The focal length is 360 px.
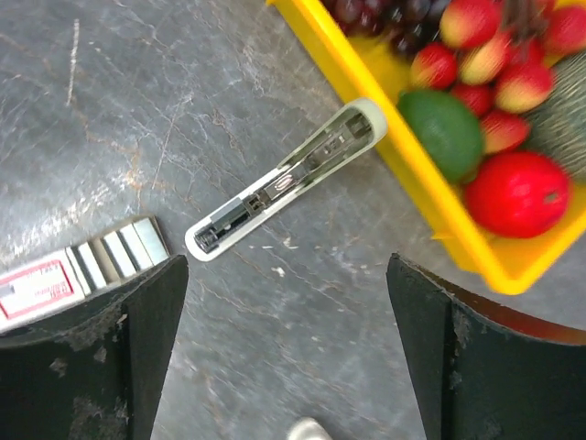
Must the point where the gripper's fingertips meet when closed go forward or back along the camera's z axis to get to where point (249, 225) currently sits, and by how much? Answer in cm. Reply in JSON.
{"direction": "forward", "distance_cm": 13.2}

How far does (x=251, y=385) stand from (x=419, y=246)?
192 mm

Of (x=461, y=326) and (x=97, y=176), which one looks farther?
(x=97, y=176)

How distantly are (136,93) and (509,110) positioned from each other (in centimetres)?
29.7

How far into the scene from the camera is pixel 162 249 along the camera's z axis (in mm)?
270

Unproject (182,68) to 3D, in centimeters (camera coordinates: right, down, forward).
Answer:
(-9.0, -12.5, 29.3)

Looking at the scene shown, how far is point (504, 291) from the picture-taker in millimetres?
277

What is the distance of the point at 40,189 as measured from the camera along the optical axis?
0.871 ft

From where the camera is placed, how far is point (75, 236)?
0.27 meters

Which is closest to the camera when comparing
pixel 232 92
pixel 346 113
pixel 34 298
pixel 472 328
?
pixel 472 328

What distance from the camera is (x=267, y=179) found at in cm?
28.2

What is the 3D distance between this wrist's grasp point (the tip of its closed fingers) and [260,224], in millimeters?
152

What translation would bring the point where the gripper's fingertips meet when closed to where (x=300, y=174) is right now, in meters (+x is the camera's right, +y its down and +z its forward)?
(0.009, -0.052, 0.118)

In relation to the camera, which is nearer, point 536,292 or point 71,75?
point 71,75

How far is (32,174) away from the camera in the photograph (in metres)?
0.27

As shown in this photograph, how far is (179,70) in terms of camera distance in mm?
293

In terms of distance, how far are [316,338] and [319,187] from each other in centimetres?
13.0

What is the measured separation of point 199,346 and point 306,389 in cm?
9.7

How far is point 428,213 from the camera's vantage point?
1.043 feet

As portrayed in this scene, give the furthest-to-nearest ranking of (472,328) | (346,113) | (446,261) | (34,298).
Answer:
1. (446,261)
2. (34,298)
3. (346,113)
4. (472,328)

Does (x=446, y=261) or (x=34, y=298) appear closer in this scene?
(x=34, y=298)

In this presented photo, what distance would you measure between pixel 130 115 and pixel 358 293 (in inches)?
9.47

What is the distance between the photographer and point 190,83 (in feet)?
0.96

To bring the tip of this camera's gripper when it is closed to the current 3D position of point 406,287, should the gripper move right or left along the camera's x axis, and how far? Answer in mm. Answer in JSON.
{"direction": "right", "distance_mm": 40}

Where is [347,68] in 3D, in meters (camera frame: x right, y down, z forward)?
(0.041, -0.111, 0.261)

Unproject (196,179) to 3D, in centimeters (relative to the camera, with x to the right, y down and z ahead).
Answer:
(-7.7, -3.3, 29.1)

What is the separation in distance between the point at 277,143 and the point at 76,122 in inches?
6.23
